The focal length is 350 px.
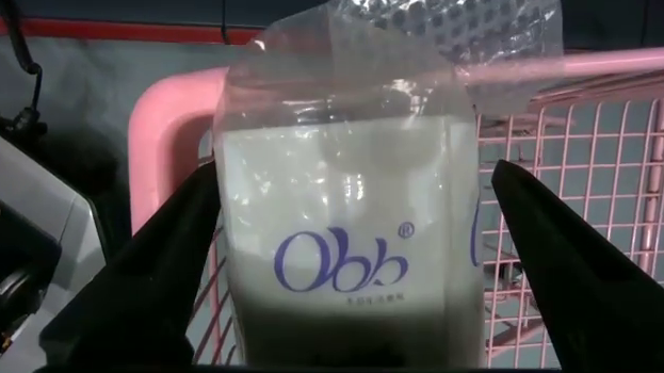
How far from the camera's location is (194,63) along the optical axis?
778 mm

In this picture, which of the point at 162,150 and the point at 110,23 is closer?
the point at 162,150

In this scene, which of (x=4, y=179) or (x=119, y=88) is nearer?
(x=4, y=179)

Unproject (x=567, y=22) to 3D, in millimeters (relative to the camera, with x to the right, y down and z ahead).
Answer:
(464, -323, 671)

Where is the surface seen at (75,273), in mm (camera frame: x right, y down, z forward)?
(-453, 153, 600)

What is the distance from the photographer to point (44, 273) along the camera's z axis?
615 mm

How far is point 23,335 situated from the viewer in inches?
23.97

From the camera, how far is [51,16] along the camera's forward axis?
672 mm

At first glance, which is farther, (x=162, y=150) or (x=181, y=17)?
(x=181, y=17)

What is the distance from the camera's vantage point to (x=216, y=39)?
0.719m

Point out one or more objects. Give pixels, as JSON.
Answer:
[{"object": "white pack", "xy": [347, 292]}]

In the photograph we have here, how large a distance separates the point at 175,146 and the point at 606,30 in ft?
2.894

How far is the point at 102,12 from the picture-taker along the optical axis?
672mm

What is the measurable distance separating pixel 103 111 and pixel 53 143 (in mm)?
145

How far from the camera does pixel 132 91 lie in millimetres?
780

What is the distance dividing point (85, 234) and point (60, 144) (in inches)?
13.79

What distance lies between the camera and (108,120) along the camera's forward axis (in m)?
0.792
